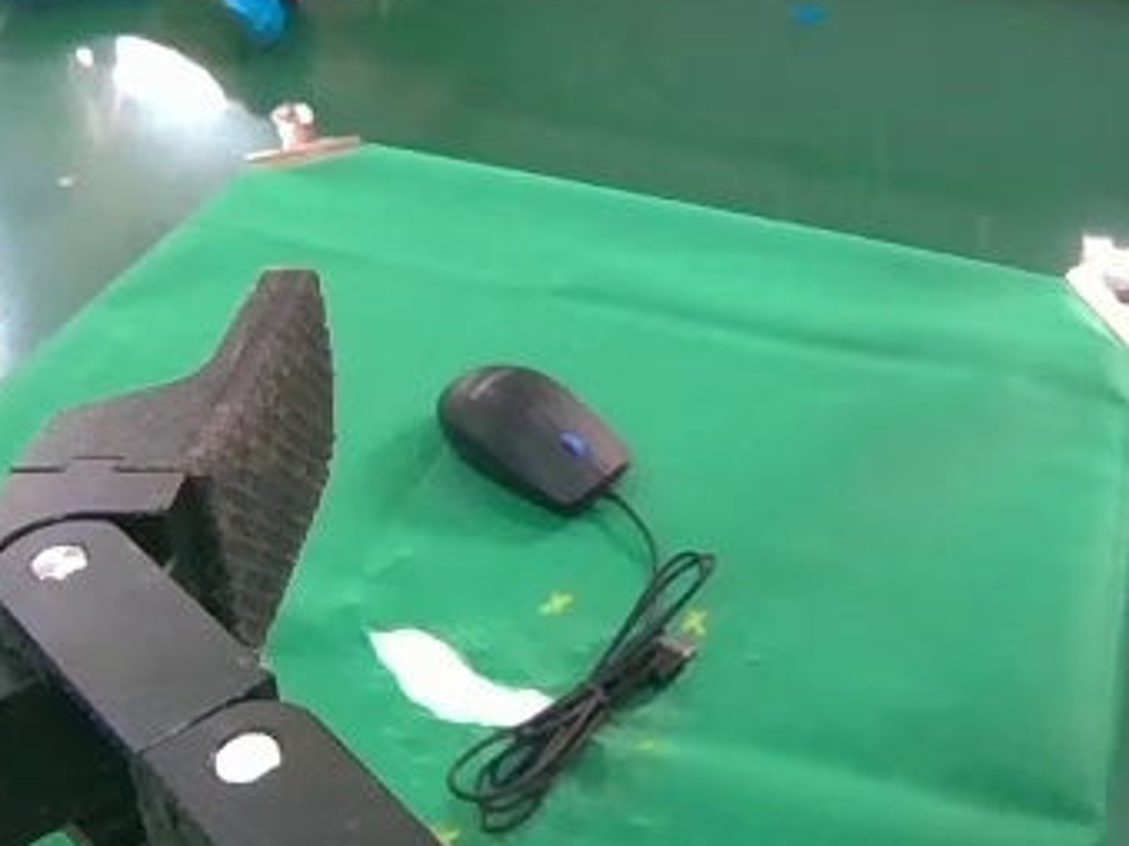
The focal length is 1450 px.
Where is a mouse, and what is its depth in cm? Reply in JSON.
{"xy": [531, 437], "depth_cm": 71.6}
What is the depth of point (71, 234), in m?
2.235
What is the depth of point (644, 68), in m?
2.758
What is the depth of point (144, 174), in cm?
238.7
